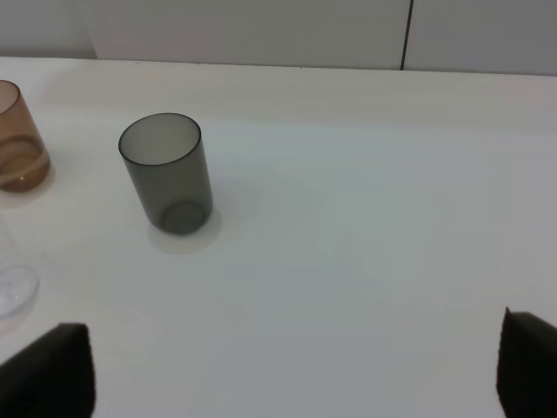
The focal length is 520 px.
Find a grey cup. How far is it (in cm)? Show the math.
Location: (161, 145)
Opposite edges: (150, 116), (197, 228)
Apparent size = sqrt((197 - 150)^2 + (228 - 116)^2) = 121 px
True size: about 10.8 cm
Depth = focal length * true size / apparent size = 520 * 10.8 / 121 = 46.4 cm
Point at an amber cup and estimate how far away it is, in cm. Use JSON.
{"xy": [23, 154], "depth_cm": 52.6}
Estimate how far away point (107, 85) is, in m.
0.670
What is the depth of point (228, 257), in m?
0.464
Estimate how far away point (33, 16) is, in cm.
68.0
